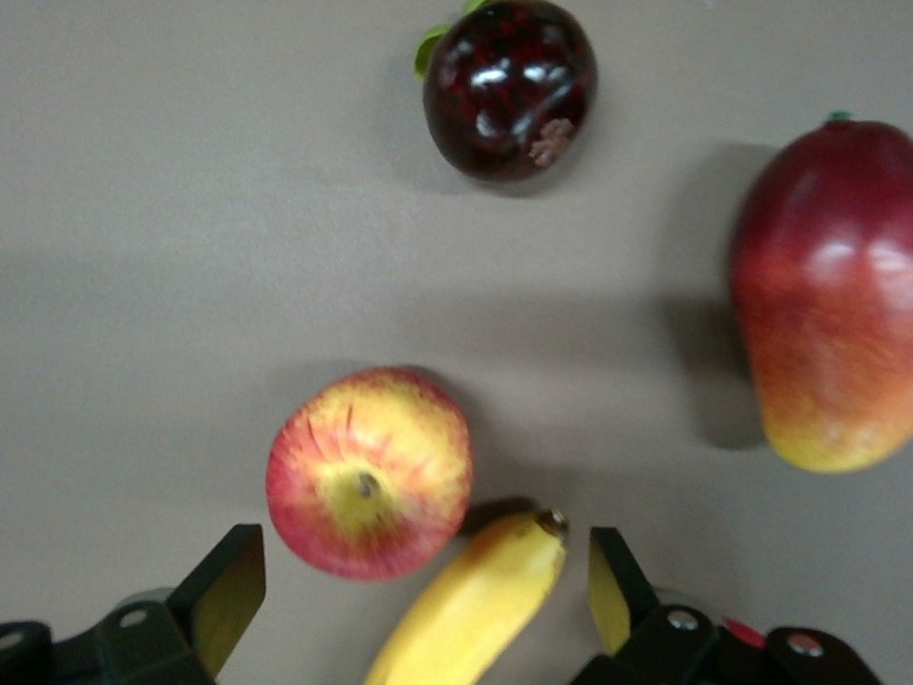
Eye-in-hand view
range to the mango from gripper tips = 150 millimeters
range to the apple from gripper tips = 34 millimeters
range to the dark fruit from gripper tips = 150 millimeters
